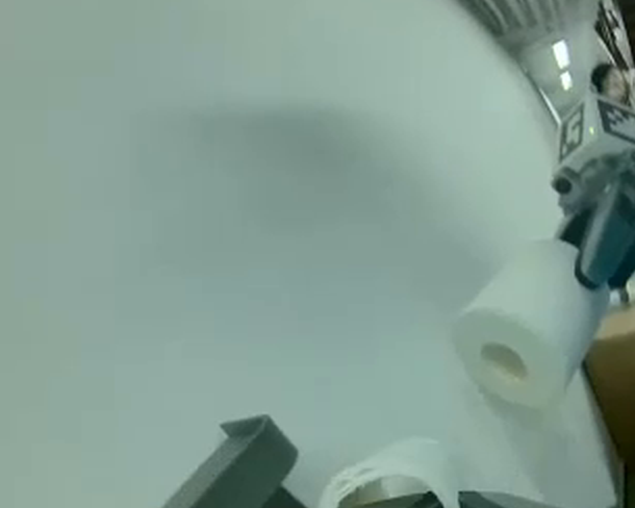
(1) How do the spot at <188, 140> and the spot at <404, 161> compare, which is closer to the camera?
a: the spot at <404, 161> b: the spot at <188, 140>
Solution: b
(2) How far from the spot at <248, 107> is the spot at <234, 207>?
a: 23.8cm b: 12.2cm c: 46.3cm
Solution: b
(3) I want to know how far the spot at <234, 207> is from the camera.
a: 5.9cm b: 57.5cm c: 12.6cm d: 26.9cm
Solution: d
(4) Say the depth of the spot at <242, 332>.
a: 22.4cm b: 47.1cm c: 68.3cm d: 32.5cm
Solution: a
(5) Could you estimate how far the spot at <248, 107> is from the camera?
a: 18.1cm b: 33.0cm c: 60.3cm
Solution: b
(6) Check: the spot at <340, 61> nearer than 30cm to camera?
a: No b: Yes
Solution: a
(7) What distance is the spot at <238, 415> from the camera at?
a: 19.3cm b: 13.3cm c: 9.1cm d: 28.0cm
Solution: a
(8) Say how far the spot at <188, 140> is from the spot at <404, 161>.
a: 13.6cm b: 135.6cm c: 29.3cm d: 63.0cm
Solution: c
